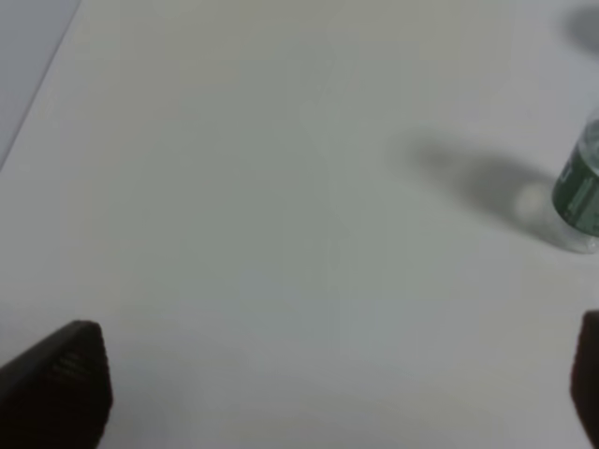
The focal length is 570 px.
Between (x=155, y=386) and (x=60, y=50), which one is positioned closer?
(x=155, y=386)

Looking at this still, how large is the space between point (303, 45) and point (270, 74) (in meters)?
0.051

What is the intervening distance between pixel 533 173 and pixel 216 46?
1.066 ft

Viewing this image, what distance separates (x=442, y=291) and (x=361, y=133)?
0.162 metres

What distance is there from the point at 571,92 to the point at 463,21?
13.0 centimetres

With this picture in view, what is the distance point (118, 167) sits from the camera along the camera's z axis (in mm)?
497

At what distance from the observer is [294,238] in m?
0.447

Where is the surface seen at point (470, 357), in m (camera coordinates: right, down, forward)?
(0.116, 0.092, 0.387)

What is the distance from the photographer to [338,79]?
0.540 meters

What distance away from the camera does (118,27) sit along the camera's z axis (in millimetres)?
603

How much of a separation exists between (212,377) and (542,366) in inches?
8.68

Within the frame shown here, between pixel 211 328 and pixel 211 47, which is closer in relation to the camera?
pixel 211 328

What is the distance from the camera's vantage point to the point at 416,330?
400 millimetres

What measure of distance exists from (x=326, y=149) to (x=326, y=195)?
0.164 feet

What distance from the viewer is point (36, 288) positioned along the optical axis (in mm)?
437

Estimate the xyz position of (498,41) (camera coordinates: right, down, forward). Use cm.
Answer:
(19.3, -17.3, 55.4)

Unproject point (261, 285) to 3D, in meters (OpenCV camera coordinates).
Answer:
(-0.028, 0.048, 0.426)

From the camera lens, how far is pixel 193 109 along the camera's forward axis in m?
0.529

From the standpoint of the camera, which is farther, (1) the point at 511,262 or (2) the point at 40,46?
(2) the point at 40,46

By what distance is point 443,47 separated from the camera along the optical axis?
1.819 feet

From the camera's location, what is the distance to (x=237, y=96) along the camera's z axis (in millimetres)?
535
